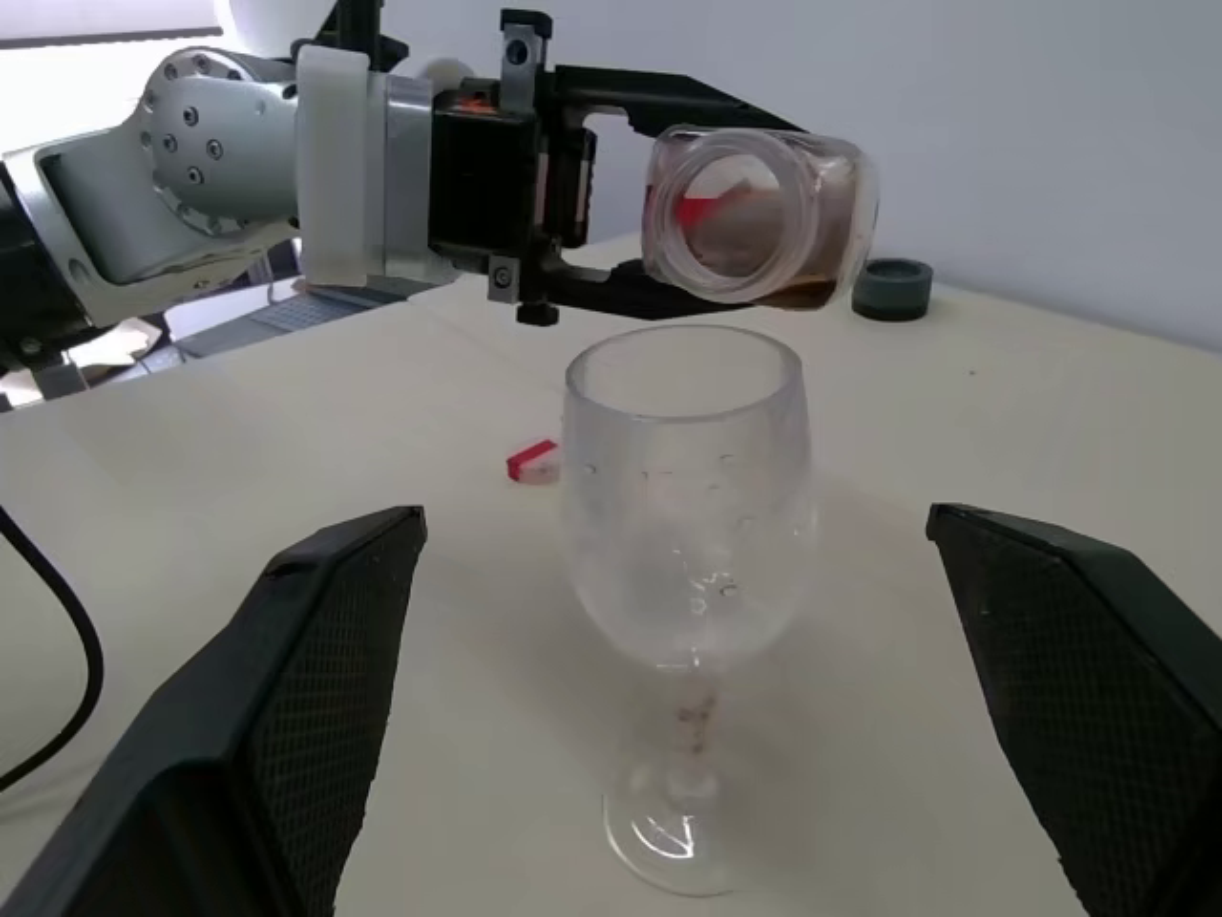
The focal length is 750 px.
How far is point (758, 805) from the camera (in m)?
0.27
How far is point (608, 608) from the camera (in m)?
0.20
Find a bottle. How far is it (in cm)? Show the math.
Location: (774, 247)
Edges: (646, 207), (872, 227)
Apparent size = √((872 - 646)² + (227 - 207)²) = 227 px
Actual size ≈ 5.8 cm
Distance = focal length × actual size / apparent size = 750 × 5.8 / 227 = 19.2 cm
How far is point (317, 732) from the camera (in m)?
0.07
